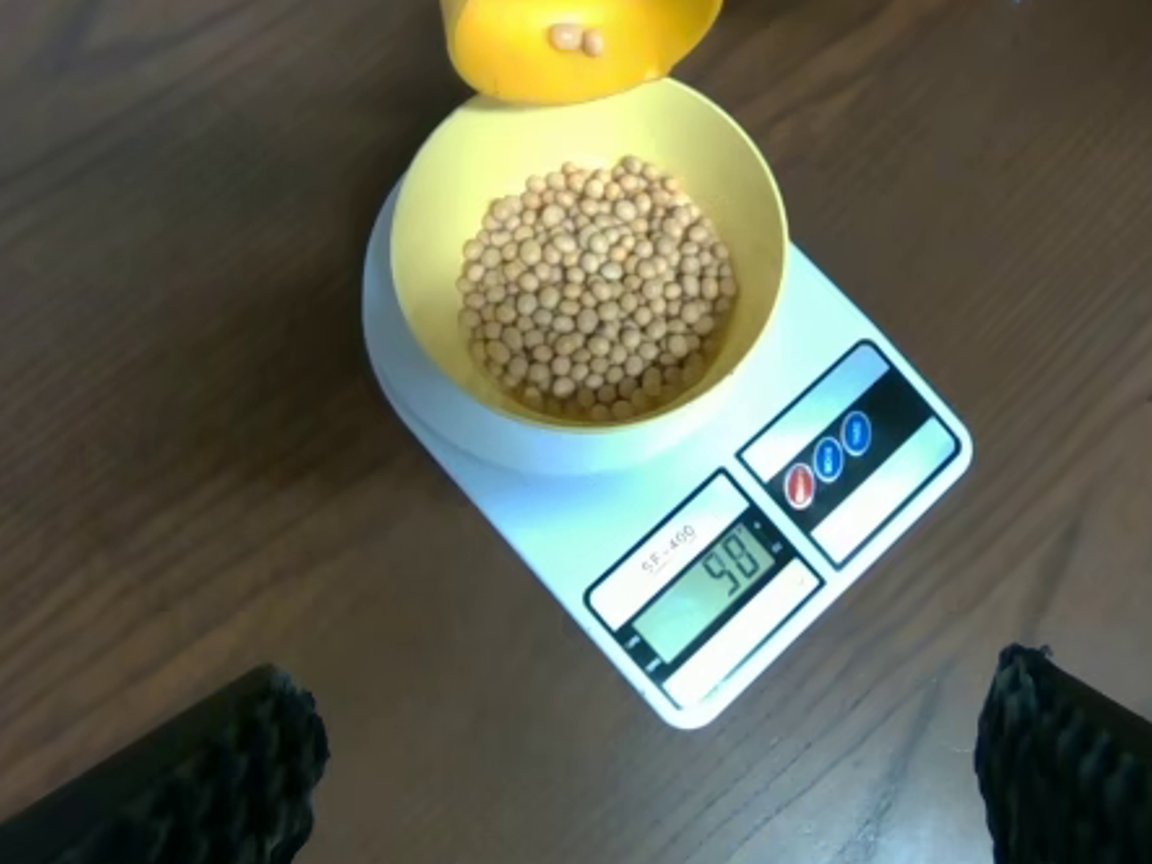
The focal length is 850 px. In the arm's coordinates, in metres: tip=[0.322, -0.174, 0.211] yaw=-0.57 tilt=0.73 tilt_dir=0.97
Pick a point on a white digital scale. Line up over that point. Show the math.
White digital scale: at (693, 547)
Going straight down, the gripper lands at: (630, 671)
Offset right in the image ≈ 0.021 m
Offset up in the image ≈ 0.042 m
Image right, in the arm's axes = (cos(yaw), sin(yaw)) = (cos(-0.57), sin(-0.57)) = (0.842, -0.540)
Image up, in the arm's axes = (-sin(yaw), cos(yaw)) = (0.540, 0.842)
Move = offset right × image right + offset up × image up = 0.021 × (0.842, -0.540) + 0.042 × (0.540, 0.842) = (0.040, 0.024) m
Target = tip + move = (0.322, -0.174) + (0.040, 0.024) = (0.362, -0.150) m
Distance to move = √(0.040² + 0.024²) = 0.047 m
Lined up before the move (within 0.02 m)? 0.047 ≥ 0.02, so no
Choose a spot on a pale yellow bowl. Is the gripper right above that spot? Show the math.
Pale yellow bowl: at (497, 141)
Going straight down, the gripper lands at: (630, 671)
Offset right in the image ≈ -0.047 m
Offset up in the image ≈ 0.167 m
Image right, in the arm's axes = (cos(yaw), sin(yaw)) = (cos(-0.57), sin(-0.57)) = (0.842, -0.540)
Image up, in the arm's axes = (-sin(yaw), cos(yaw)) = (0.540, 0.842)
Move = offset right × image right + offset up × image up = -0.047 × (0.842, -0.540) + 0.167 × (0.540, 0.842) = (0.051, 0.166) m
Target = tip + move = (0.322, -0.174) + (0.051, 0.166) = (0.373, -0.008) m
Distance to move = √(0.051² + 0.166²) = 0.174 m
Lined up (within 0.02 m)? 0.174 ≥ 0.02, so no
